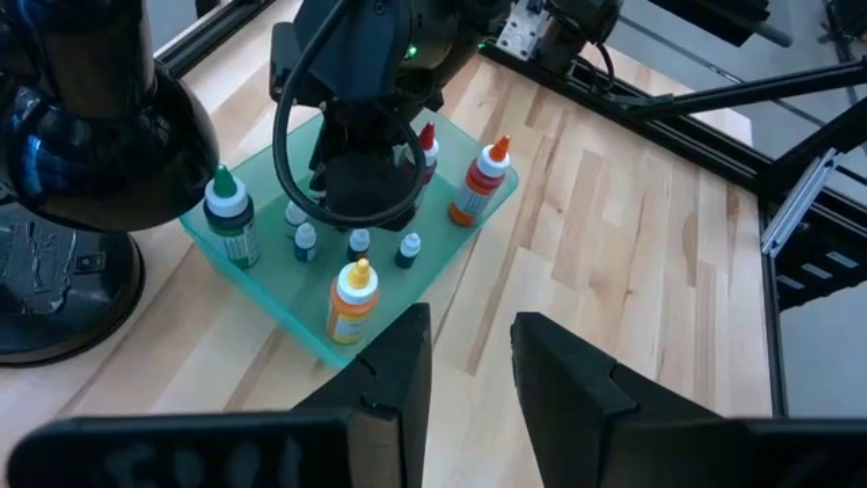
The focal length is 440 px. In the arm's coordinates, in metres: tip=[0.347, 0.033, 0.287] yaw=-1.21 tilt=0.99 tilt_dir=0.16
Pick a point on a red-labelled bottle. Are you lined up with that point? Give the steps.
Red-labelled bottle: at (485, 174)
Spot straight below the gripper: (346, 476)
Error right in the picture ~ 0.086 m
Error up in the picture ~ 0.238 m
Picture right, in the arm's axes = (cos(yaw), sin(yaw)) = (cos(-1.21), sin(-1.21)) = (0.353, -0.936)
Picture up, in the arm's axes = (-sin(yaw), cos(yaw)) = (0.936, 0.353)
Move = error right * picture right + error up * picture up = 0.086 * (0.353, -0.936) + 0.238 * (0.936, 0.353) = (0.253, 0.004) m
New position = tip + move = (0.347, 0.033) + (0.253, 0.004) = (0.600, 0.037) m
Distance to move = sqrt(0.253**2 + 0.004**2) = 0.253 m
Lined up (within 0.02 m)? 0.253 >= 0.02, so no
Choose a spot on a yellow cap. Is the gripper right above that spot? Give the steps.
Yellow cap: at (359, 275)
Spot straight below the gripper: (346, 476)
Error right in the picture ~ -0.017 m (measured in the arm's xy plane; from this camera angle, the point appears right of the landing spot)
Error up in the picture ~ 0.106 m
Picture right, in the arm's axes = (cos(yaw), sin(yaw)) = (cos(-1.21), sin(-1.21)) = (0.353, -0.936)
Picture up, in the arm's axes = (-sin(yaw), cos(yaw)) = (0.936, 0.353)
Move = error right * picture right + error up * picture up = -0.017 * (0.353, -0.936) + 0.106 * (0.936, 0.353) = (0.093, 0.053) m
New position = tip + move = (0.347, 0.033) + (0.093, 0.053) = (0.440, 0.086) m
Distance to move = sqrt(0.093**2 + 0.053**2) = 0.107 m
Lined up (within 0.02 m)? 0.107 >= 0.02, so no
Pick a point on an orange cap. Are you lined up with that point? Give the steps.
Orange cap: at (501, 148)
Spot straight below the gripper: (346, 476)
Error right in the picture ~ 0.092 m
Error up in the picture ~ 0.245 m
Picture right, in the arm's axes = (cos(yaw), sin(yaw)) = (cos(-1.21), sin(-1.21)) = (0.353, -0.936)
Picture up, in the arm's axes = (-sin(yaw), cos(yaw)) = (0.936, 0.353)
Move = error right * picture right + error up * picture up = 0.092 * (0.353, -0.936) + 0.245 * (0.936, 0.353) = (0.262, 0.000) m
New position = tip + move = (0.347, 0.033) + (0.262, 0.000) = (0.609, 0.033) m
Distance to move = sqrt(0.262**2 + 0.000**2) = 0.262 m
Lined up (within 0.02 m)? 0.262 >= 0.02, so no
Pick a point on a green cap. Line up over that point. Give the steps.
Green cap: at (224, 182)
Spot straight below the gripper: (346, 476)
Error right in the picture ~ -0.116 m
Error up in the picture ~ 0.162 m
Picture right, in the arm's axes = (cos(yaw), sin(yaw)) = (cos(-1.21), sin(-1.21)) = (0.353, -0.936)
Picture up, in the arm's axes = (-sin(yaw), cos(yaw)) = (0.936, 0.353)
Move = error right * picture right + error up * picture up = -0.116 * (0.353, -0.936) + 0.162 * (0.936, 0.353) = (0.111, 0.166) m
New position = tip + move = (0.347, 0.033) + (0.111, 0.166) = (0.458, 0.199) m
Distance to move = sqrt(0.111**2 + 0.166**2) = 0.200 m
Lined up already (within 0.02 m)? 0.200 >= 0.02, so no
